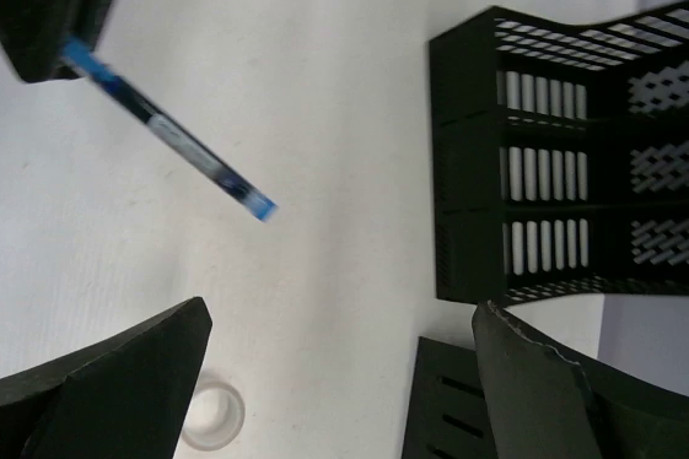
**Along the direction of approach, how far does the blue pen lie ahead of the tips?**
roughly 8.7cm

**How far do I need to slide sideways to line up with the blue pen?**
9.8cm left

